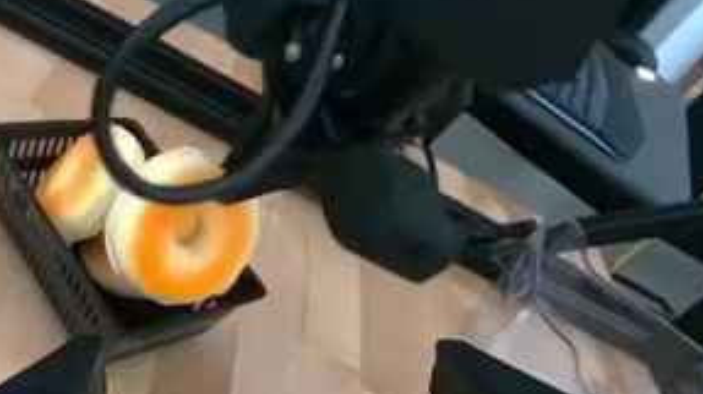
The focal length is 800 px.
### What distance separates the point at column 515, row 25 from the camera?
27.4 cm

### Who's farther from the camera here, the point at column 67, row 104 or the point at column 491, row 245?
The point at column 491, row 245

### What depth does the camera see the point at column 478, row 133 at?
101.0 cm

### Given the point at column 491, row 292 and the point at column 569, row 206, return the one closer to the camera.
The point at column 491, row 292

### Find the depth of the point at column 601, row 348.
78.2 cm

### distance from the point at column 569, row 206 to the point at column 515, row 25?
73.5 cm

